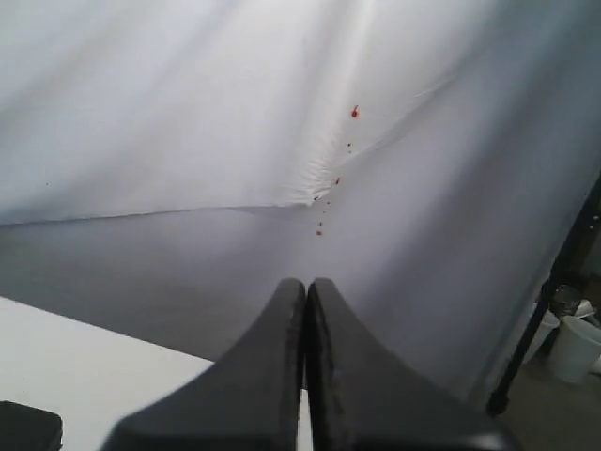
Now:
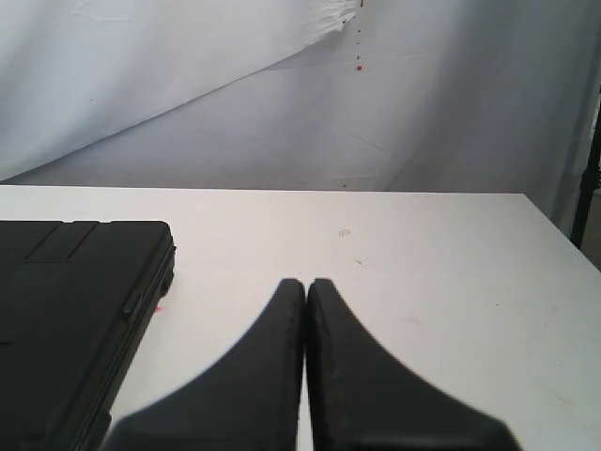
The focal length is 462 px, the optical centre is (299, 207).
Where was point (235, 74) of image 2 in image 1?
[200, 204]
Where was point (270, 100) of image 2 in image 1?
[227, 235]
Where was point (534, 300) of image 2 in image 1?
out of view
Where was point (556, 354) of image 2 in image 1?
out of view
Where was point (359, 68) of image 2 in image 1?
[318, 233]
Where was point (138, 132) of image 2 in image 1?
[84, 225]
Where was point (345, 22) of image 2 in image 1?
[316, 198]
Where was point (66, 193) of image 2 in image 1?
out of view
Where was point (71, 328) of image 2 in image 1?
out of view
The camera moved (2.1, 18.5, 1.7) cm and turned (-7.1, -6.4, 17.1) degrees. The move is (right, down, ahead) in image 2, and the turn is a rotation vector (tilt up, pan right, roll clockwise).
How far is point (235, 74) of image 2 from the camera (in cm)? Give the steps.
Same point in image 1: (200, 204)
Lens distortion: small
With the camera's turn undone = (200, 204) rotated by (7.1, 6.4, -17.1) degrees = (247, 169)
Disparity in y = 169 − 74 = 95 px
Pixels from centre = 169 − 207 = -38 px
Depth = (focal length × move down − pixels from centre × move ahead) / disparity = (462 × 18.5 − (-38) × 1.7) / 95 = (8547 − (-64.6)) / 95 = 8611.6 / 95 = 90.6 cm
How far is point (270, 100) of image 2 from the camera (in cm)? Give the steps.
Same point in image 1: (227, 235)
Lens distortion: small
With the camera's turn undone = (227, 235) rotated by (7.1, 6.4, -17.1) degrees = (281, 191)
Disparity in y = 191 − 100 = 91 px
Pixels from centre = 191 − 207 = -16 px
Depth = (focal length × move down − pixels from centre × move ahead) / disparity = (462 × 18.5 − (-16) × 1.7) / 91 = (8547 − (-27.2)) / 91 = 8574.2 / 91 = 94.2 cm
